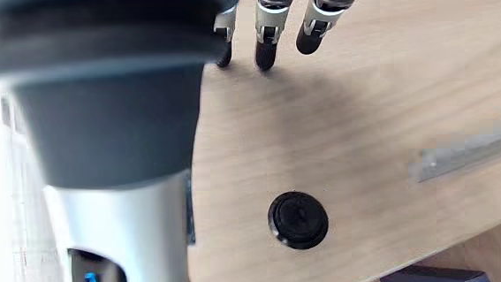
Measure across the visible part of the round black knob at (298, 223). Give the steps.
True size ~ 3.2 cm
Opposite edges: (298, 192), (298, 249)
Size in the image = 249 - 192 = 57 px
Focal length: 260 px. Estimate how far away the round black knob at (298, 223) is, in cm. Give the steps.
Depth = focal length * true size / size in the image = 260 * 3.2 / 57 = 14.6 cm
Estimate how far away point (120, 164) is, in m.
0.051
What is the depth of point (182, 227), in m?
0.064
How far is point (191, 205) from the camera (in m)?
0.069
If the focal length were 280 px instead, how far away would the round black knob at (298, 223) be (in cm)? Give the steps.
Depth = focal length * true size / size in the image = 280 * 3.2 / 57 = 15.7 cm
